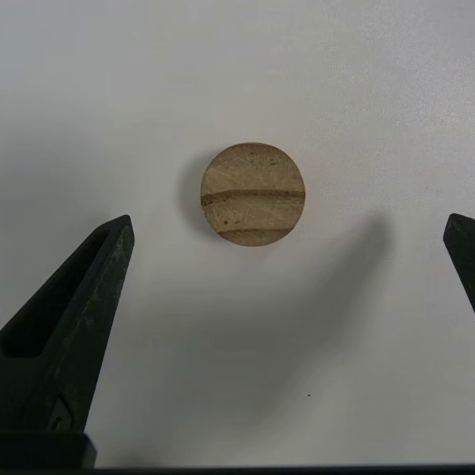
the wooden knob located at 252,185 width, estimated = 32 millimetres
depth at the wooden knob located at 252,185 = 130 millimetres
